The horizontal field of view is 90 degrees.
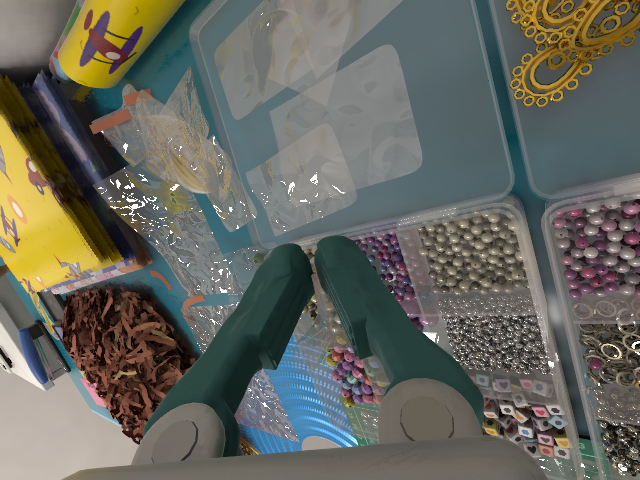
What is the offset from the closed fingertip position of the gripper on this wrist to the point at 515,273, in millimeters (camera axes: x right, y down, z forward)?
(82, 5, 8)

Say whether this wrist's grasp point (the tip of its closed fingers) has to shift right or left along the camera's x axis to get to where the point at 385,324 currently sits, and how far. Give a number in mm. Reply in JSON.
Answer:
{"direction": "right", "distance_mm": 18}

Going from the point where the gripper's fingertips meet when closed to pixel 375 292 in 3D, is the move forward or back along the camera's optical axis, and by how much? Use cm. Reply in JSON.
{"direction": "back", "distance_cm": 3.0}

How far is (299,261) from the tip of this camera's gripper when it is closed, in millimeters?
14

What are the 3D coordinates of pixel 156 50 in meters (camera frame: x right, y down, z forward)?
(-0.105, -0.122, 0.205)

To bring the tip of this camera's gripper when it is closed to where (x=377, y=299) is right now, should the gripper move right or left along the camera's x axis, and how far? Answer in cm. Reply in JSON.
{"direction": "right", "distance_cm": 1.8}

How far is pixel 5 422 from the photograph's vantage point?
146.4cm

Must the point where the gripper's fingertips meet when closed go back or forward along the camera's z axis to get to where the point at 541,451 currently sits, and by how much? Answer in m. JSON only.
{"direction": "forward", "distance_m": 0.026}

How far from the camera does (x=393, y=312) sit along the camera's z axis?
0.084 metres

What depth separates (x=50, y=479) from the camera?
154.9 cm

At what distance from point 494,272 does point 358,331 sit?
0.086 meters

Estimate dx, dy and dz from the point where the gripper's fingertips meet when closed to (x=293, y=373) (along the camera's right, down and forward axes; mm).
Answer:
(-20, 102, 141)

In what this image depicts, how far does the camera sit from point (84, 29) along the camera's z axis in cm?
18.1

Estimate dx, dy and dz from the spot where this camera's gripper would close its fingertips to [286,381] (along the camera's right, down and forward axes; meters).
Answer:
(-0.027, 0.113, 0.152)

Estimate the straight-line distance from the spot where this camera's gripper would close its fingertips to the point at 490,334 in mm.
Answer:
94

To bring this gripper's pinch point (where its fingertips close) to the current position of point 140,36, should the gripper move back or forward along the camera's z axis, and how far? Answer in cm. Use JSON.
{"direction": "forward", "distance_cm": 6.3}

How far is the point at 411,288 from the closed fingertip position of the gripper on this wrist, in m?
0.063

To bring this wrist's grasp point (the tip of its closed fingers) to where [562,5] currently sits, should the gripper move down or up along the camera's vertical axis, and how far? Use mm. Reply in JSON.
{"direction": "up", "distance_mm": 75}

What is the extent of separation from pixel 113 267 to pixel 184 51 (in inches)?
8.67

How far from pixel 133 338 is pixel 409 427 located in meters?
0.395
